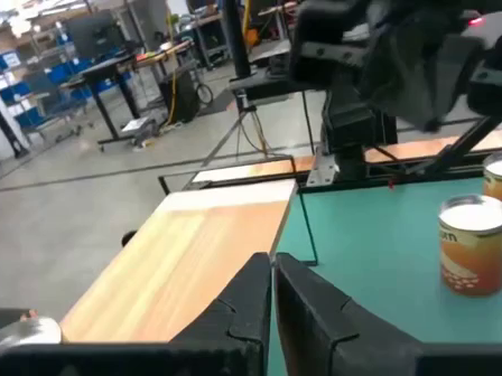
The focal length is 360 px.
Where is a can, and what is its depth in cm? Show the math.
Pixel: (475, 216)
Endpoints: (475, 195), (475, 294)
Size in the image = 294 - 195 = 99 px
Physical size ≈ 11.4 cm
Distance from the camera = focal length × physical size / size in the image = 360 × 11.4 / 99 = 41.5 cm
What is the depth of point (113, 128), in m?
4.472
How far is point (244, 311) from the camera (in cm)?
6.8
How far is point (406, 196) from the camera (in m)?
0.612
